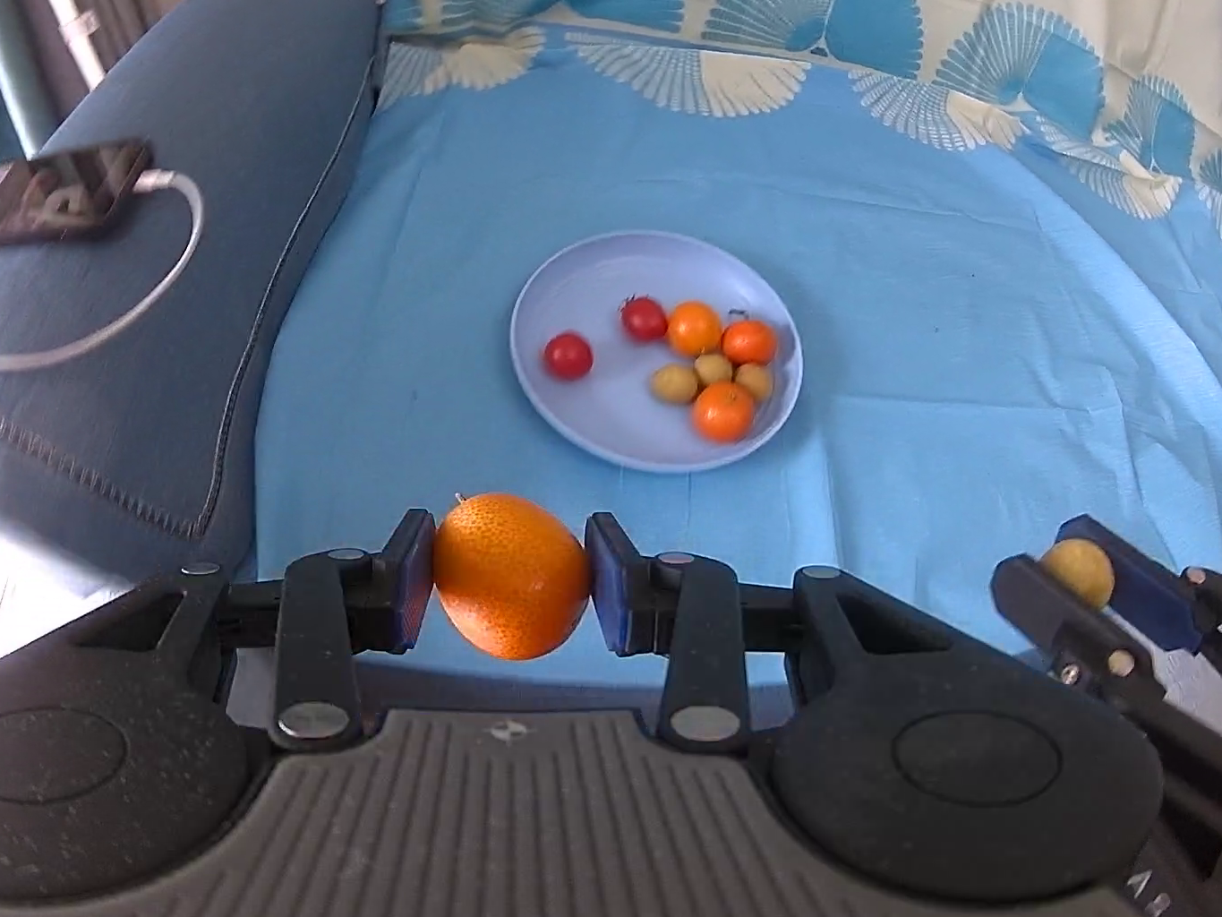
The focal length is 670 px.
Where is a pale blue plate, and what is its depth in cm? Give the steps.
Pixel: (560, 413)
Edges: (510, 336), (803, 367)
Span in pixels = sqrt((803 - 510)^2 + (367 - 336)^2) = 295 px
Physical span ≈ 19.6 cm
Distance from the camera = focal length * physical span / span in pixels = 670 * 19.6 / 295 = 44.5 cm
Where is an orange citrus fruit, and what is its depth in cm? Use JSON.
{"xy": [512, 575], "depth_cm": 12.6}
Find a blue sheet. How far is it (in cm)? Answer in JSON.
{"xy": [981, 349], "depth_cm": 44.0}
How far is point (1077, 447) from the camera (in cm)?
38.1
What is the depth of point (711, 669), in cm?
7.0
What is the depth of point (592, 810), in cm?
4.9
